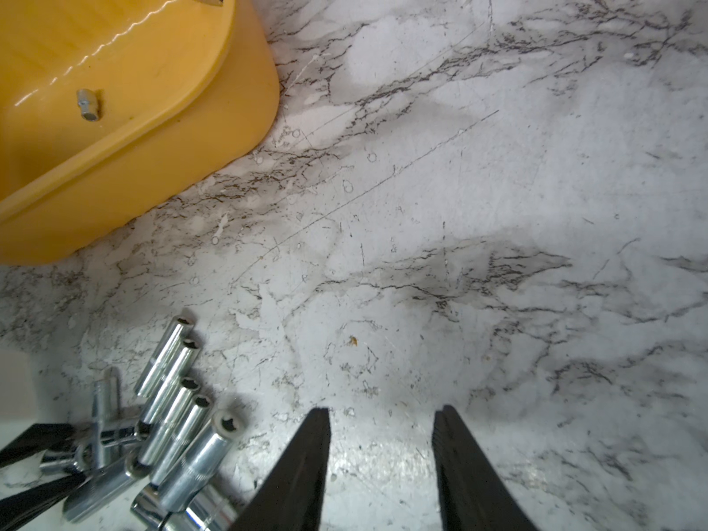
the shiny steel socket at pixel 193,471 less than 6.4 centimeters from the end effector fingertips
nope
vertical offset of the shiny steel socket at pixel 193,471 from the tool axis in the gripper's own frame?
down 7.8 centimeters
